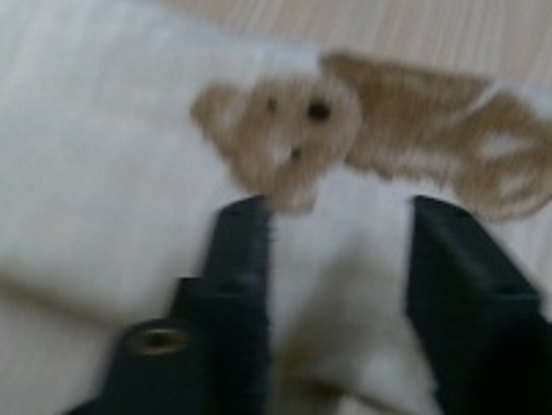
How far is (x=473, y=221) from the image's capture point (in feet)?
0.31

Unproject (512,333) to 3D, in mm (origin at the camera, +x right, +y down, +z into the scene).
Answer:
(29, 16, 73)

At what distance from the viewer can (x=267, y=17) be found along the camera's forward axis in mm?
163

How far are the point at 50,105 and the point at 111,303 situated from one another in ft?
0.17

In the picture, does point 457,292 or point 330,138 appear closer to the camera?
point 457,292

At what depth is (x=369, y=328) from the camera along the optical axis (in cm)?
13.0

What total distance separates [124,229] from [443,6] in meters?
0.11

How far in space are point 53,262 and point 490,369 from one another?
0.09 meters

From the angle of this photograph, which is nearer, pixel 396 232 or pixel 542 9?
pixel 396 232

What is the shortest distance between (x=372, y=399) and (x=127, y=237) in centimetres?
6.3

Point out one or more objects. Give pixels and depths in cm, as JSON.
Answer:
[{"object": "cloth", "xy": [50, 155], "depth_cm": 13.9}]

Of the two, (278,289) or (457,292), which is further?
(278,289)

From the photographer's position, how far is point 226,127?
0.480ft

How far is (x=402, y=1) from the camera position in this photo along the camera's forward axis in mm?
171

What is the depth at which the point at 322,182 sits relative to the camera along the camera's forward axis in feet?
0.47

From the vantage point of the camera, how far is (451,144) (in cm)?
15.0

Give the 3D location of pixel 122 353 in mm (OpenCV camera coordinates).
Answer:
(-17, 16, 66)

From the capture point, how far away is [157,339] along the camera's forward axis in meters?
0.07
